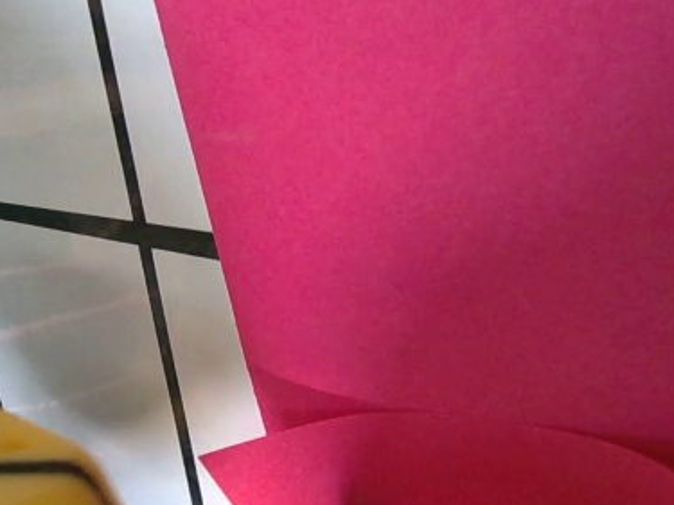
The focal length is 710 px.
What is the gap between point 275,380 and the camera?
9.6 cm

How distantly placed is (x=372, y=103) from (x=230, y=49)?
0.023 meters

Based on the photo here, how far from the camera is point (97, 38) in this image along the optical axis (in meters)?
0.106

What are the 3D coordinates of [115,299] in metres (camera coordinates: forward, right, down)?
(0.126, -0.039, 0.008)

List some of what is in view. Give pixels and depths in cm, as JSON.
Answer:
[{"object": "paper", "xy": [538, 124], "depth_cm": 6.0}]

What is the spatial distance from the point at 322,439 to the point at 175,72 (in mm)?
51

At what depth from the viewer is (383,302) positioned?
77 millimetres

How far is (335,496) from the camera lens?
87mm

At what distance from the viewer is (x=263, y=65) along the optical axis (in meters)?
0.082

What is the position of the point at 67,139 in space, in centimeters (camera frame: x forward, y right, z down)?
(12.2, -4.6, -1.9)

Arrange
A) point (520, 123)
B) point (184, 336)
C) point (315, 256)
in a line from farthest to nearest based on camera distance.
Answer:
point (184, 336)
point (315, 256)
point (520, 123)

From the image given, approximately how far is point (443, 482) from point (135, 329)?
68mm

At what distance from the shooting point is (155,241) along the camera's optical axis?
111mm

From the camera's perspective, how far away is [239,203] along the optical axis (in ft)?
0.300

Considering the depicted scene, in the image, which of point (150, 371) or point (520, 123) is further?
point (150, 371)

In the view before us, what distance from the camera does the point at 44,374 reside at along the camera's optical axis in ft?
0.540

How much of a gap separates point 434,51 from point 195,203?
0.047m

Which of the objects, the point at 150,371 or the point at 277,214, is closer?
the point at 277,214
